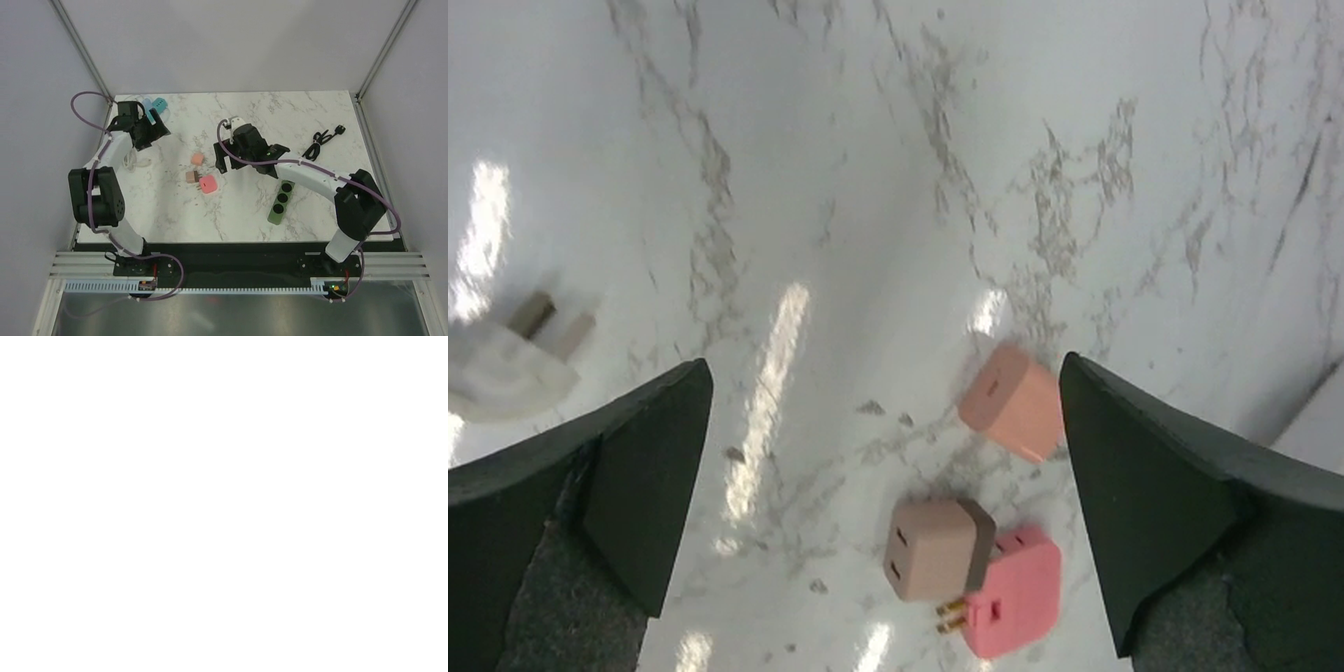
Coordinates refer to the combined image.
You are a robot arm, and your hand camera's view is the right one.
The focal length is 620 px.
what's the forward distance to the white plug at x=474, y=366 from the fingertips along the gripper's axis 0.8 in along the approach axis.
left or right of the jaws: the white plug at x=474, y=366 It's left for the white plug at x=474, y=366.
